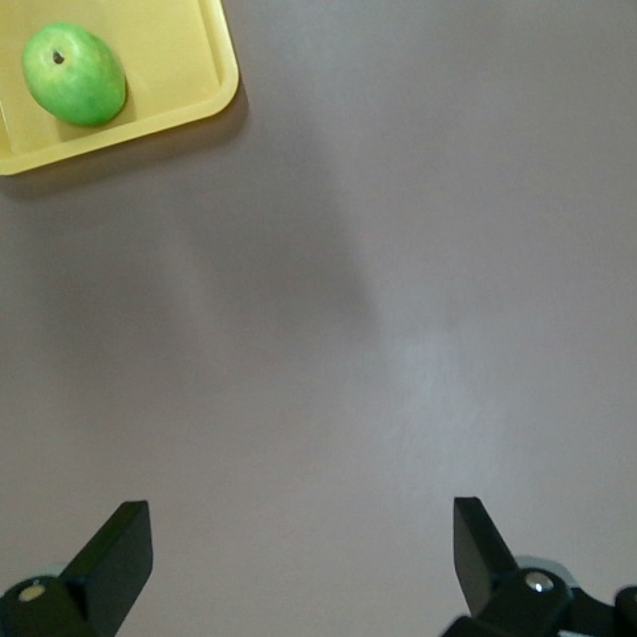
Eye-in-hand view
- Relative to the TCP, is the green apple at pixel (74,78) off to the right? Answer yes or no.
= no
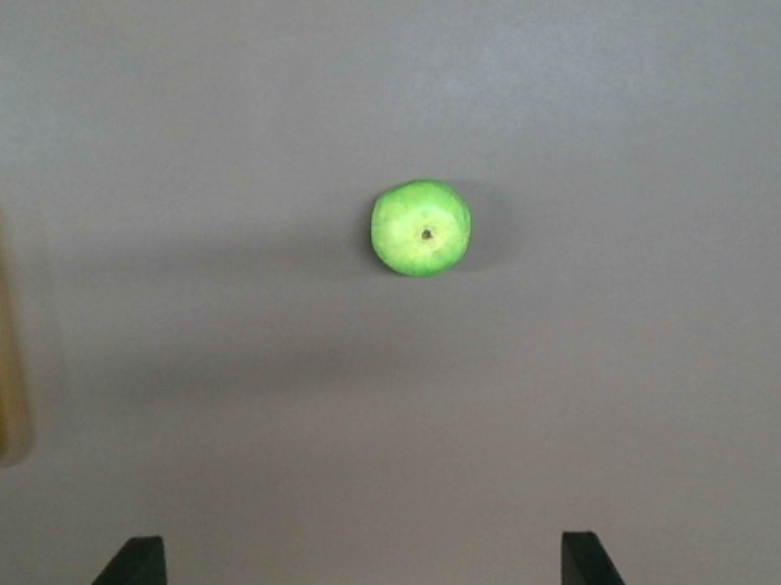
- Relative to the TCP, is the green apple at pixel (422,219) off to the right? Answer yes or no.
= yes
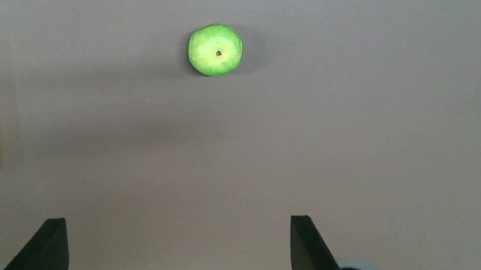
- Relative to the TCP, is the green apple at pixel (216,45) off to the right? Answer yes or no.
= yes
